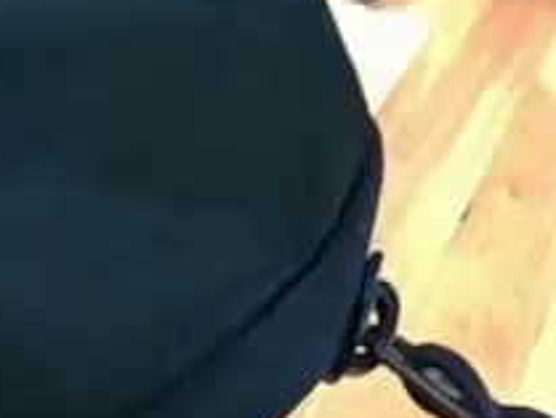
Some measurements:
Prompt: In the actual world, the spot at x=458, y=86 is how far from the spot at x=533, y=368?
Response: ~4.4 inches

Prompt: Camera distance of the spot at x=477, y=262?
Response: ~11.3 inches

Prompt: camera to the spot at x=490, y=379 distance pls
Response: ~10.4 inches

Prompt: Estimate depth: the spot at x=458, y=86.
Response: ~12.8 inches

